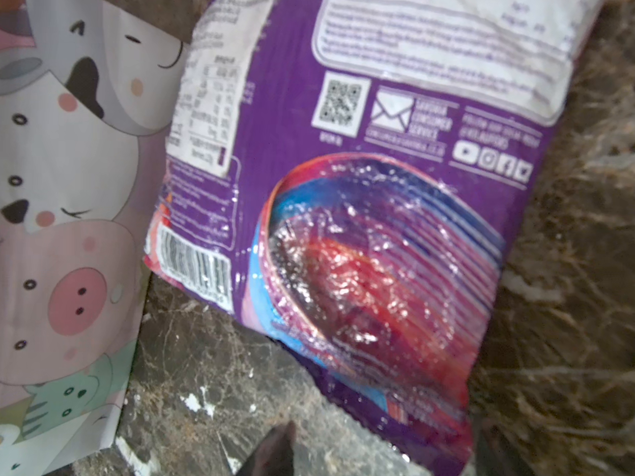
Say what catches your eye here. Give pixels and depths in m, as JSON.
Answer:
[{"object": "purple packet", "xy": [372, 183], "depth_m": 0.076}]

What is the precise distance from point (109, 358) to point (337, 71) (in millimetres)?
177

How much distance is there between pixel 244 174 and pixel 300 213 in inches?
0.80

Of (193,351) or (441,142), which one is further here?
(193,351)

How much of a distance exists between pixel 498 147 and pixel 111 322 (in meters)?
0.182

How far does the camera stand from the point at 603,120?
0.072 metres

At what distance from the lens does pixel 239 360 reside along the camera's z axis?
15.4 centimetres

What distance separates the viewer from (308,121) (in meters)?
0.083

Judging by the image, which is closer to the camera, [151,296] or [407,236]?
[407,236]

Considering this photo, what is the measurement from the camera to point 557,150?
7.8cm

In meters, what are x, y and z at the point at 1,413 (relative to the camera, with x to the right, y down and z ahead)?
(-0.120, 0.065, 0.159)

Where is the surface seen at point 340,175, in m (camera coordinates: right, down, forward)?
(0.006, -0.013, 0.079)

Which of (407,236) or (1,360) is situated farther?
(1,360)

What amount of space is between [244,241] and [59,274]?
0.313 ft

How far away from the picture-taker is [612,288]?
7.1 centimetres

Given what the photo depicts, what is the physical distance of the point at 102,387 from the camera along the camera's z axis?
19.4 centimetres

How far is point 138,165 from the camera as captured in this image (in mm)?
162

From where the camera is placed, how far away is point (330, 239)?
0.272 ft
